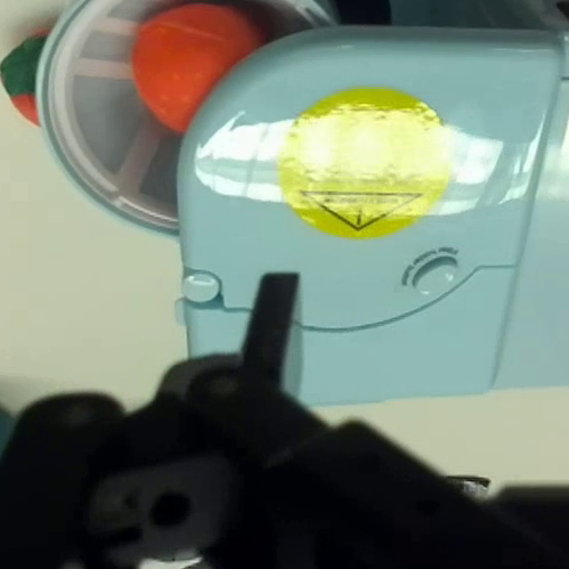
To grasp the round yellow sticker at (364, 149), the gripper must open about 6 centimeters.
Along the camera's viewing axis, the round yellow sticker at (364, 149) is 30 centimeters out.
